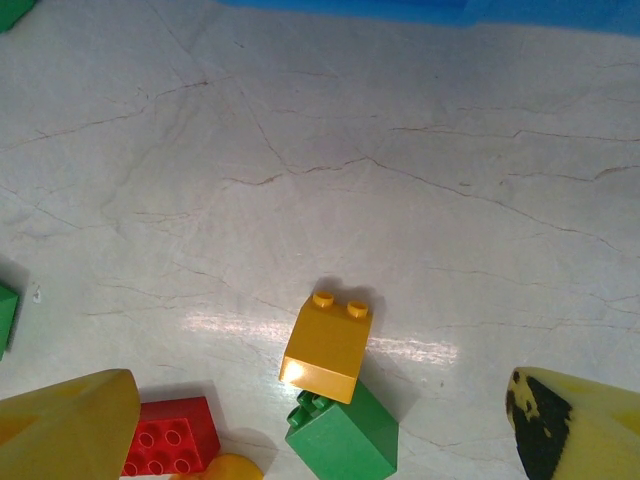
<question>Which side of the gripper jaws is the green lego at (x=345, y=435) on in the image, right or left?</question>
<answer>right</answer>
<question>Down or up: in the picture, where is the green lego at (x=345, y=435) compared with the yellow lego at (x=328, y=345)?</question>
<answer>down</answer>
